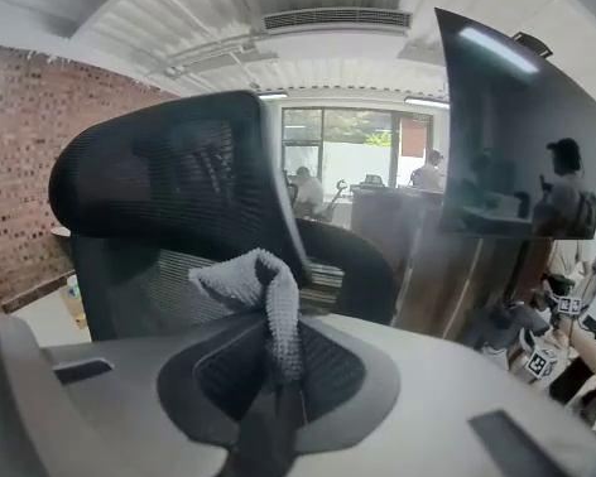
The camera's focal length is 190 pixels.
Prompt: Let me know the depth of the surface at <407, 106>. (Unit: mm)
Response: Around 3032 mm

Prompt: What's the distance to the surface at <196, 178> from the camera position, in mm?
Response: Around 129 mm

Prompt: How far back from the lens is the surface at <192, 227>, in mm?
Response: Around 142 mm

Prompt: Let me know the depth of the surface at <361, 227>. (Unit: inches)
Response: Around 35.2 in

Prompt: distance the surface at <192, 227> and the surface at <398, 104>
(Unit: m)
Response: Around 4.500 m

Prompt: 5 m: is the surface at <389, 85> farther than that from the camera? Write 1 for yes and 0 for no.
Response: 0

